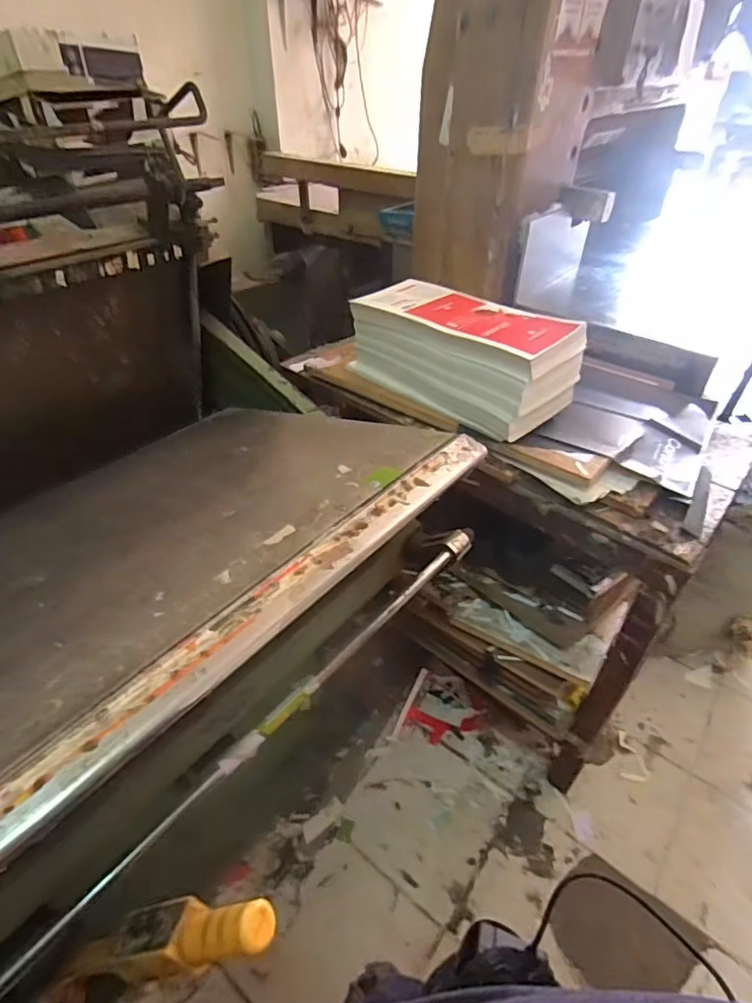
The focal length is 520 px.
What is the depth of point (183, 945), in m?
0.405
